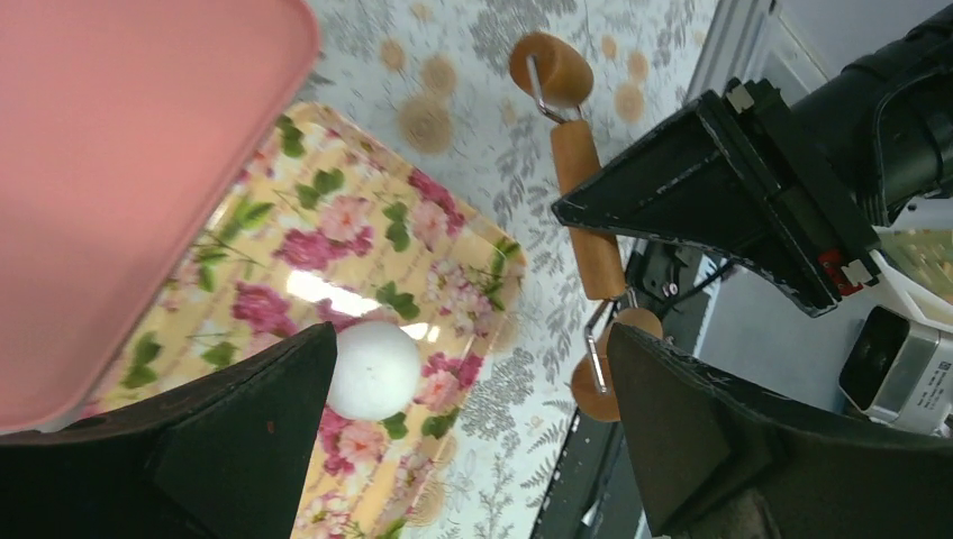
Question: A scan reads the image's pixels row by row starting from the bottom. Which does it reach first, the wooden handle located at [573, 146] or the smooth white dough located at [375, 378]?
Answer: the smooth white dough

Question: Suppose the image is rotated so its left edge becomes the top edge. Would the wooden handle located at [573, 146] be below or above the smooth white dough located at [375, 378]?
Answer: below

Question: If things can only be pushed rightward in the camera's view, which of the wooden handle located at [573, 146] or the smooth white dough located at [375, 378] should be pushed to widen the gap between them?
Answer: the wooden handle

